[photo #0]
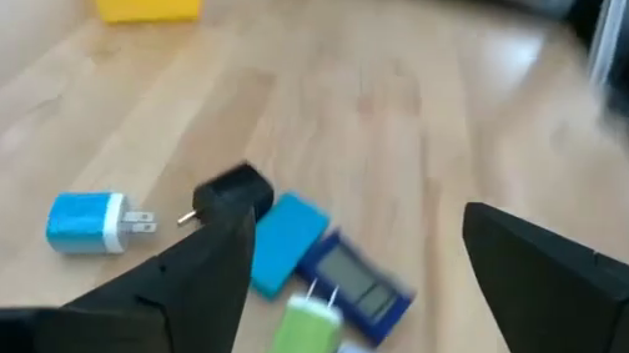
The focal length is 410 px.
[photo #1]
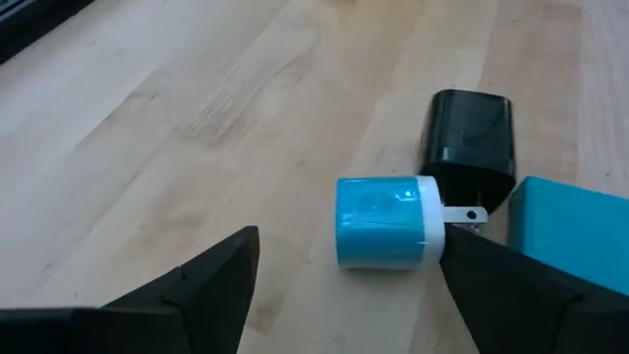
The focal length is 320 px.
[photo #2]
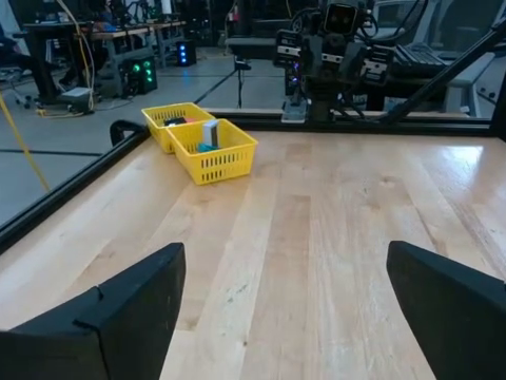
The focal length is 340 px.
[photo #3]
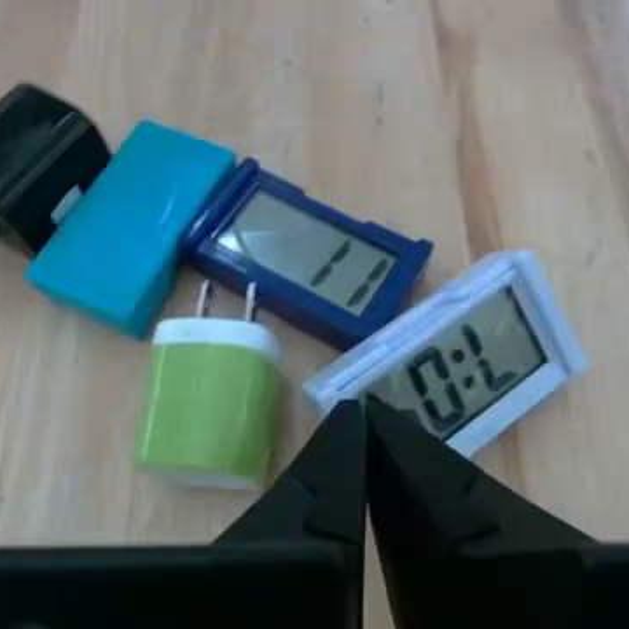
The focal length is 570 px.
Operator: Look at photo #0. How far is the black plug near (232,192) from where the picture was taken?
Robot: 243 millimeters
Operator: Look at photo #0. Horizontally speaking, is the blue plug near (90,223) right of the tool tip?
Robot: No
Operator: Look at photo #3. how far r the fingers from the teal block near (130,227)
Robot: 93 millimeters
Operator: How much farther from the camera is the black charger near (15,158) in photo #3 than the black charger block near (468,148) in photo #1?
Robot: 45 millimeters
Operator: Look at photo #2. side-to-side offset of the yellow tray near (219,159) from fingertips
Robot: 63 millimeters to the left
